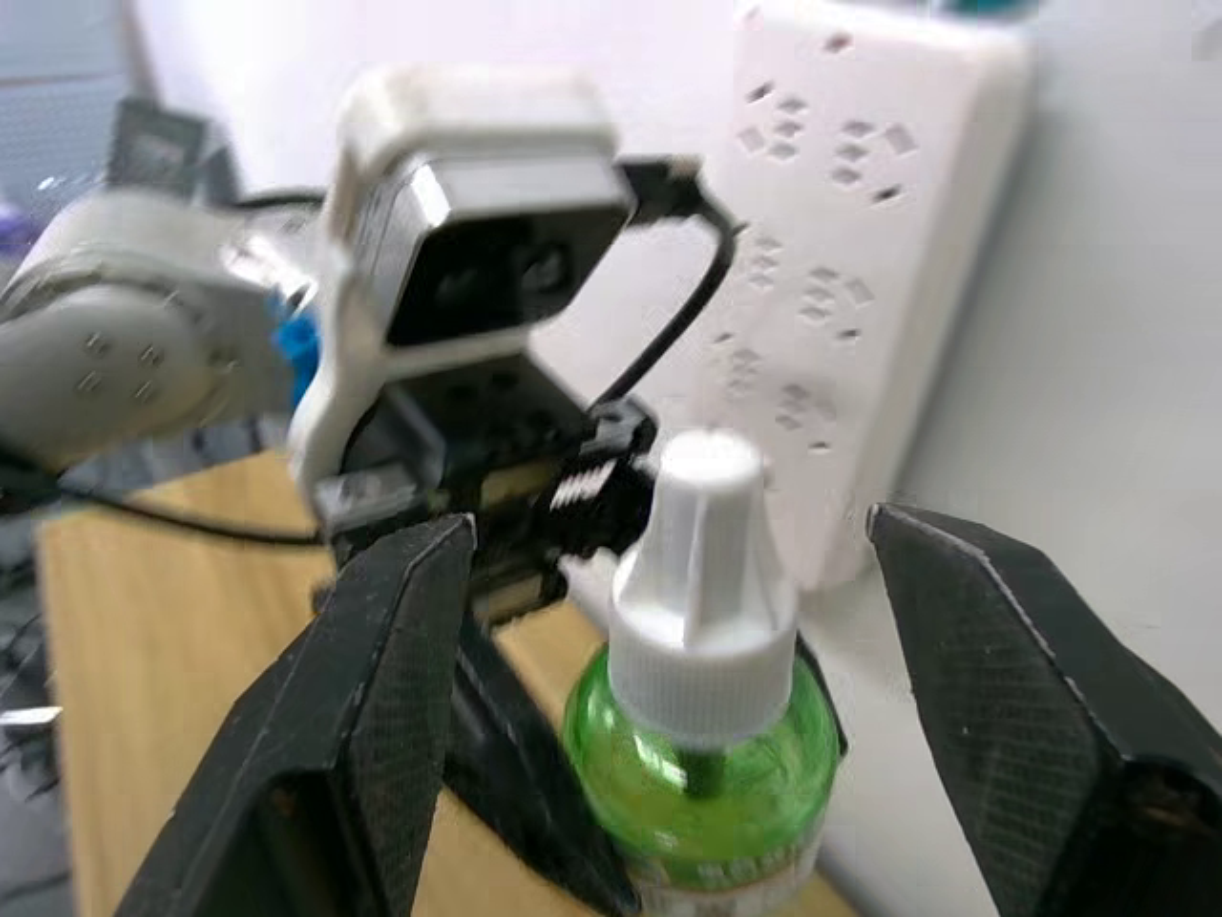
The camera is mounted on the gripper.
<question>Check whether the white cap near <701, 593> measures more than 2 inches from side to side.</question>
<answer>no</answer>
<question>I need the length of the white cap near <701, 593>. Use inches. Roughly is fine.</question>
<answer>2 inches</answer>
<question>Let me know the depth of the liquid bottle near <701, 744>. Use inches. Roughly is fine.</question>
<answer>4 inches</answer>
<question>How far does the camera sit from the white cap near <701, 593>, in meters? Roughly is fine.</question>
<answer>0.10 meters</answer>
